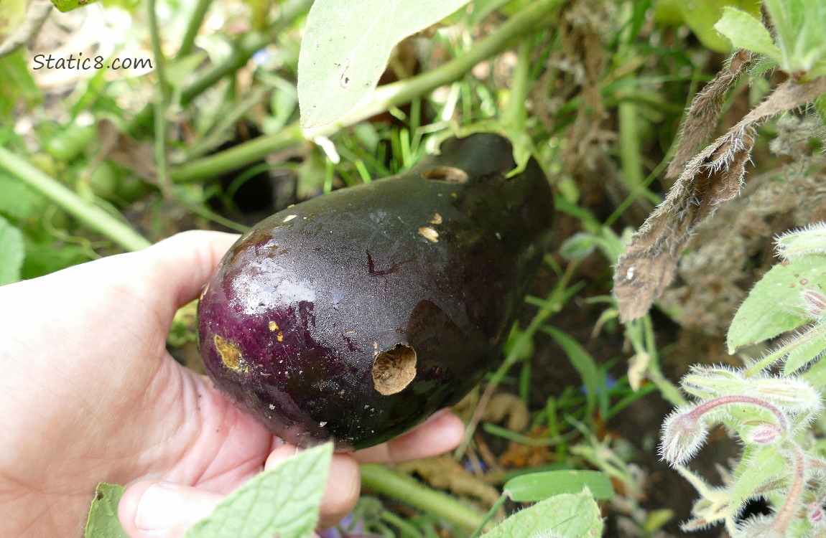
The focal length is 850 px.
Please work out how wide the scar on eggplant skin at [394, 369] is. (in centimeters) 1.4 cm
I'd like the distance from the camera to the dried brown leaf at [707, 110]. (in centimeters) 27.1 cm
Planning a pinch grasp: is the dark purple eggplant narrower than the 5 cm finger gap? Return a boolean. false
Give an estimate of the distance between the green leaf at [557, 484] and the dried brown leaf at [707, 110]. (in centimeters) 14.1 cm
